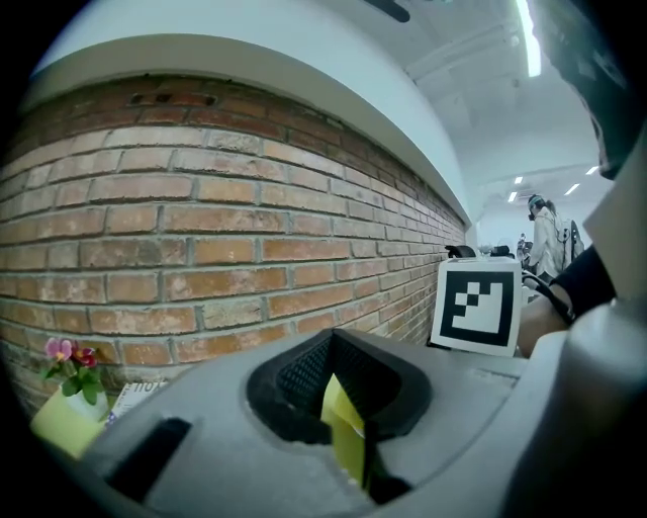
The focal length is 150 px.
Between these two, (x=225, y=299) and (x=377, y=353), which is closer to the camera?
(x=377, y=353)

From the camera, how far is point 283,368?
0.061 m

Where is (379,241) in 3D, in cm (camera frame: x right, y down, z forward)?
(18.1, -5.5, 50.7)

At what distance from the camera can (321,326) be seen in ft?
1.176

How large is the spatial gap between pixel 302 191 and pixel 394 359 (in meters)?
0.360

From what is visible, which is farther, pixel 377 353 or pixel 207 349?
pixel 207 349

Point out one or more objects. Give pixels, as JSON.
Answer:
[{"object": "table", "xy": [63, 426]}]

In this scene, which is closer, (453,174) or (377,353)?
(377,353)

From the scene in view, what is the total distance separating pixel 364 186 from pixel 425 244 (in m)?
0.535

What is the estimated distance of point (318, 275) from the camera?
1.180ft

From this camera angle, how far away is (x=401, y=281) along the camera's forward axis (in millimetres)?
585

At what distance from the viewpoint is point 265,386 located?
4.9cm

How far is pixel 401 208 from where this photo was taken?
0.619 metres

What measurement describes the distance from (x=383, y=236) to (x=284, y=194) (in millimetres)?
366

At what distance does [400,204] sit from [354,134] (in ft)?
1.147

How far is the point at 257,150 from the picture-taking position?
27.9 centimetres

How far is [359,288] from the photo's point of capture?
43.8 cm

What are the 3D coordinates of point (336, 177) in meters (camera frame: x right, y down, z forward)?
(0.027, -0.227, 0.406)
